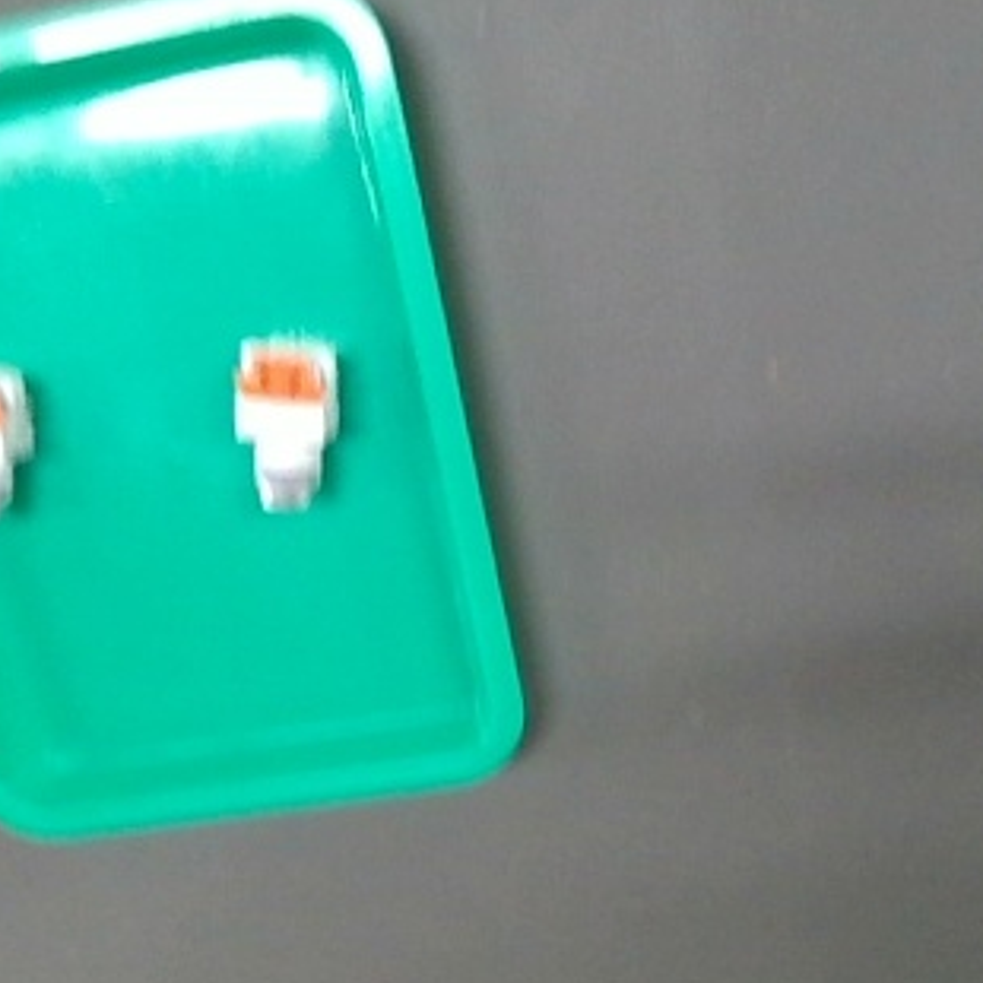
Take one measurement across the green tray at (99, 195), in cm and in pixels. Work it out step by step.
Real size: about 33.6 cm
Opposite edges: (41, 18), (205, 819)
Size in the image = sqrt((205 - 41)^2 + (819 - 18)^2) = 818 px
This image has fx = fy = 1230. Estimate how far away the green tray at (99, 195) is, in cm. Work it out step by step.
Depth = focal length * real size / size in the image = 1230 * 33.6 / 818 = 50.5 cm
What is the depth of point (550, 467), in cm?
53.0
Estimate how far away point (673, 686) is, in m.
0.56
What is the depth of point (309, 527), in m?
0.55
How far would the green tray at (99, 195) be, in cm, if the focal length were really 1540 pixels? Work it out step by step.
Depth = focal length * real size / size in the image = 1540 * 33.6 / 818 = 63.3 cm
